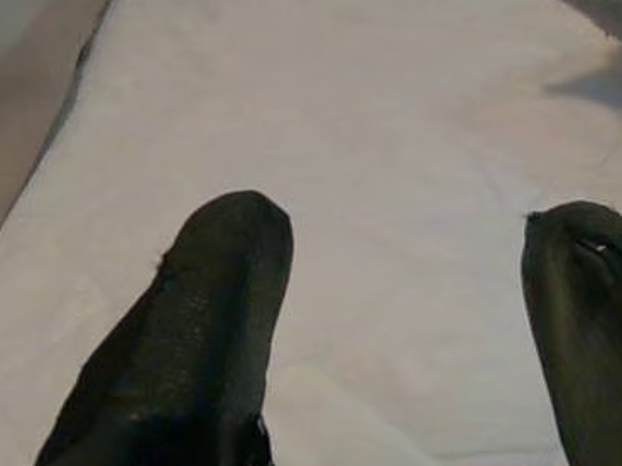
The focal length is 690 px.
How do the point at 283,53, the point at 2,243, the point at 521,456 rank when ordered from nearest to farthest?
the point at 521,456
the point at 2,243
the point at 283,53

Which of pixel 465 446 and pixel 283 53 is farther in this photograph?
pixel 283 53

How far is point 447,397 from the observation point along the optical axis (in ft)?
1.129

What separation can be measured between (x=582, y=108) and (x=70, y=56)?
52.5cm

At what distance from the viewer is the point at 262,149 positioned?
1.792ft

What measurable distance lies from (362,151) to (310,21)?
10.86 inches

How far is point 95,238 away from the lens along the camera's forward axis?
50.7cm

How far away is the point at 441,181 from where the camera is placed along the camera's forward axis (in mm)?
464

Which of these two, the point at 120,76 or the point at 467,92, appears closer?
the point at 467,92

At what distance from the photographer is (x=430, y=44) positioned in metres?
0.626

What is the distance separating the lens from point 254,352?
0.254 ft

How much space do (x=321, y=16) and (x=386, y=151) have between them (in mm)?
292

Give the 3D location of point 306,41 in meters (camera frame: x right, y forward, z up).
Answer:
(-0.004, 0.691, 0.194)

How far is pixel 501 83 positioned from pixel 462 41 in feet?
0.302

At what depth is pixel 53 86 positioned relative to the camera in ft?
2.229

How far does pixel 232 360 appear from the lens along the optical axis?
0.067 m

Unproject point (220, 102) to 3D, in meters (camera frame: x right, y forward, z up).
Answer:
(-0.082, 0.626, 0.119)

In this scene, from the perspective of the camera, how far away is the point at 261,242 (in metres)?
0.087

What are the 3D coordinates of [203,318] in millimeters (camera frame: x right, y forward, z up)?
(-10, 70, -8)

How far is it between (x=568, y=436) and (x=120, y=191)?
1.642 feet

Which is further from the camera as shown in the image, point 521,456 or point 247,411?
point 521,456

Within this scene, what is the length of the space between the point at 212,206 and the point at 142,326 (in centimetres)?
3.1

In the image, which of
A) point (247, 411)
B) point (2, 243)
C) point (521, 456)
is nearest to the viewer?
point (247, 411)
